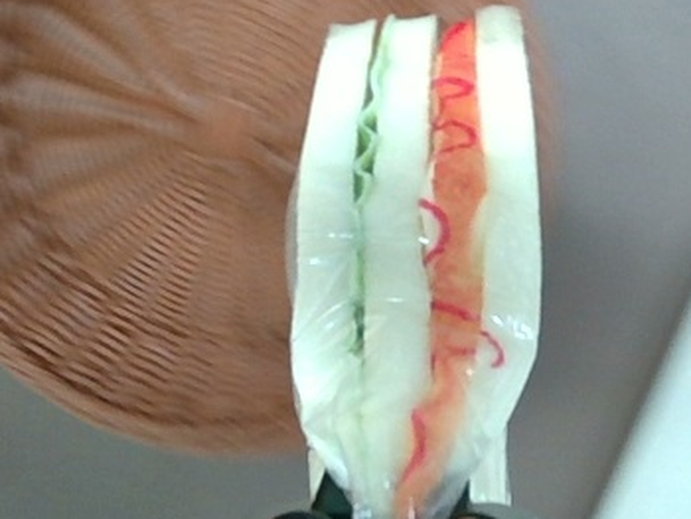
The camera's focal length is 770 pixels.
Input: The point at [599, 346] and the sandwich @ [413, 310]: which one is nearer to the camera?
Output: sandwich @ [413, 310]
Input: Give a pixel on the basket, and its distance along the optical axis in millimetres.
Output: [85, 115], 389 millimetres
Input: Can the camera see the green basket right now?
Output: no
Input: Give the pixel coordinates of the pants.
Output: no pants in view
